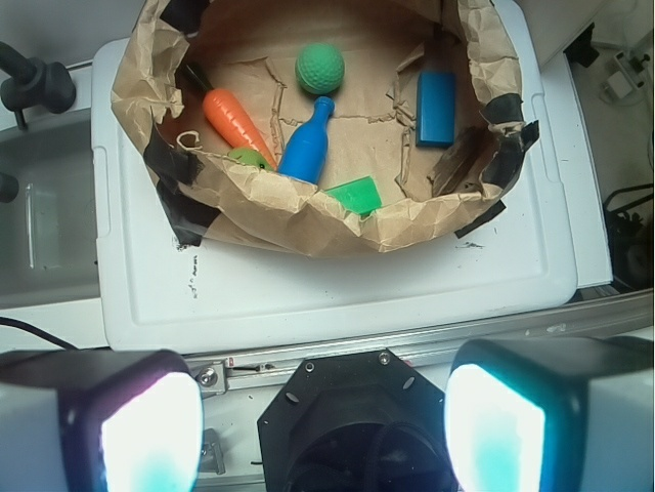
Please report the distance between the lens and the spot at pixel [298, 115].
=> 304 mm
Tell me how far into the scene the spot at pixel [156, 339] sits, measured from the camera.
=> 300 mm
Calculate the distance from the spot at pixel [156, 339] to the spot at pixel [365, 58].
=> 323 mm
